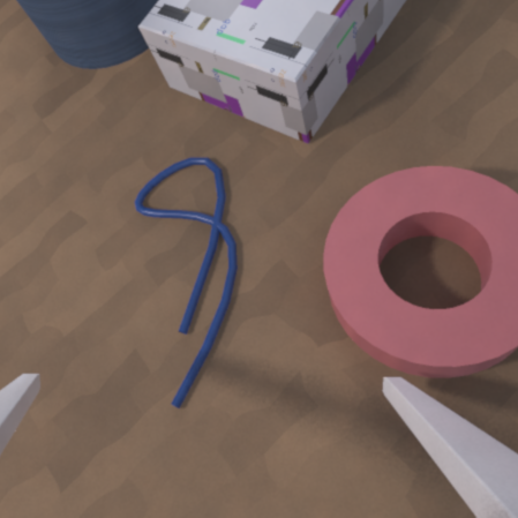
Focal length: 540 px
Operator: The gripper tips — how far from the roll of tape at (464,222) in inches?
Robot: 3.6in
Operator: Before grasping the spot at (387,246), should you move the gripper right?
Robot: Yes
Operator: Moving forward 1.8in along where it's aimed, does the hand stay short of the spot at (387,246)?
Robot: No
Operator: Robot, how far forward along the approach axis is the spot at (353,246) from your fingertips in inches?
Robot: 0.8in
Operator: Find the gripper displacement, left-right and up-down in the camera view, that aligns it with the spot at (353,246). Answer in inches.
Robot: 1.8in to the right; 1.5in up
